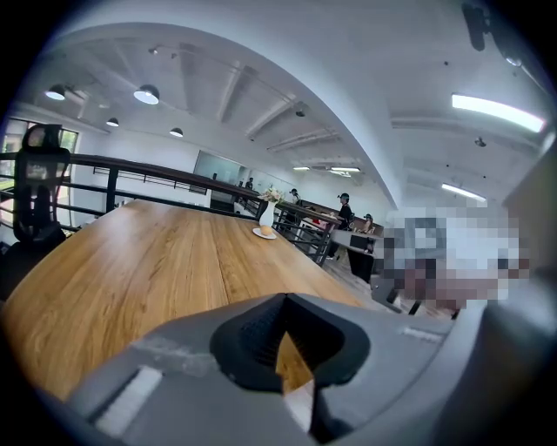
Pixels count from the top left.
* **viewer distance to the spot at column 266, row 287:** 1.2 ft
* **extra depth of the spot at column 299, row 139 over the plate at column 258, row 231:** 10.7 ft
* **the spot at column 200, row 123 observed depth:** 12.9 ft
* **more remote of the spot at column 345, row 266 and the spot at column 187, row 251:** the spot at column 345, row 266
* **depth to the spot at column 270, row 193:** 2.9 ft
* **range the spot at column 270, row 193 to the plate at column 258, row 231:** 0.9 ft
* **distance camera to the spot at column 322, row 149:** 13.7 ft
